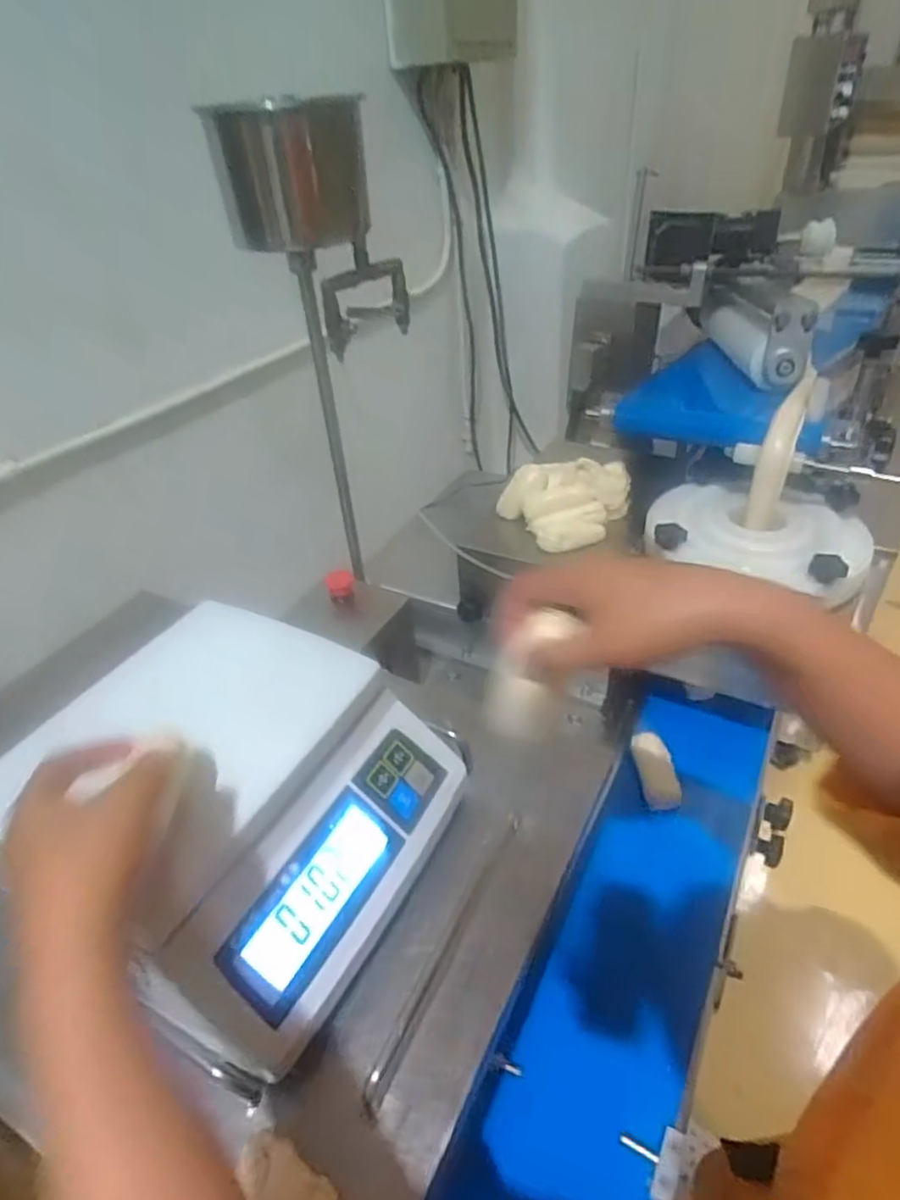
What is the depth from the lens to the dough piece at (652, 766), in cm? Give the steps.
Edge pixels: (644, 731), (667, 810)
Actual size across the line of sight ≈ 9.8 cm
Apparent size = √((667 - 644)² + (810 - 731)²) = 82 px
Focal length ≈ 660 px
Depth = focal length × actual size / apparent size = 660 × 9.8 / 82 = 78.9 cm
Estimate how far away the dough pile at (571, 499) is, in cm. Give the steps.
Edge pixels: (496, 504), (629, 504)
Actual size across the line of sight ≈ 18.3 cm
Apparent size = 629 - 496 = 133 px
Depth = focal length × actual size / apparent size = 660 × 18.3 / 133 = 90.8 cm
